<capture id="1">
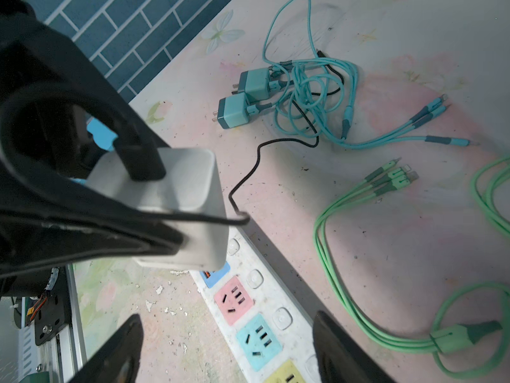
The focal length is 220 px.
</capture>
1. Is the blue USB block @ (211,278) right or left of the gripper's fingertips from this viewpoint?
left
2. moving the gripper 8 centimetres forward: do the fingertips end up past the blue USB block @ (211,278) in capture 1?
no
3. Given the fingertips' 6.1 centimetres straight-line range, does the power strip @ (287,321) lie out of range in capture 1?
yes
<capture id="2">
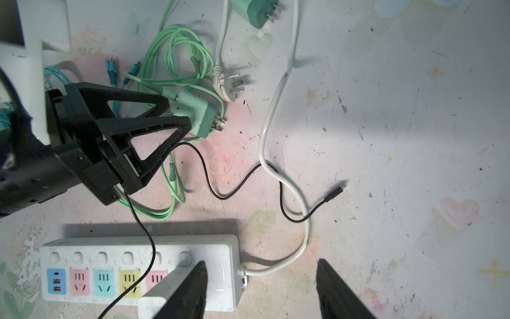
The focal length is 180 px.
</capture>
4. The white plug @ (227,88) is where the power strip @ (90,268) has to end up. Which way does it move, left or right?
right
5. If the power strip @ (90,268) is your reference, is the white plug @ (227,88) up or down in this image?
up
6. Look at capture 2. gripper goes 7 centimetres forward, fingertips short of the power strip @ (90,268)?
yes
